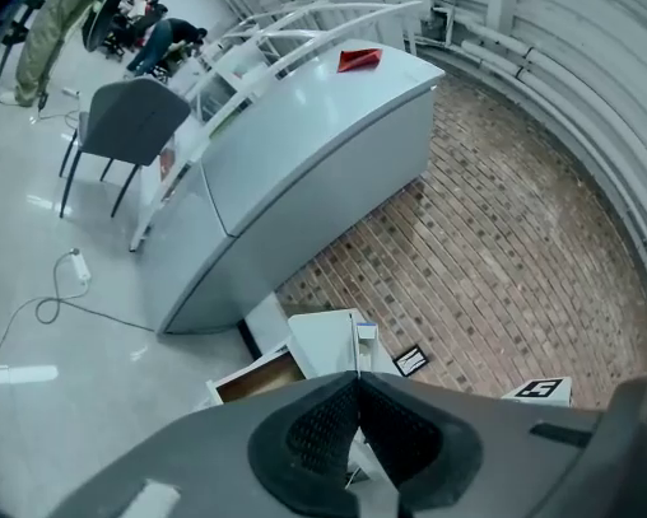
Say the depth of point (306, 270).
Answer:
~1151mm
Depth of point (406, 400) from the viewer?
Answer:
~64mm
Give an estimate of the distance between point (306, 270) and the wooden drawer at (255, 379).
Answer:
~708mm
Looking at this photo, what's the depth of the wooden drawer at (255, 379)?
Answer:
~518mm
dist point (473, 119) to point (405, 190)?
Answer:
~756mm
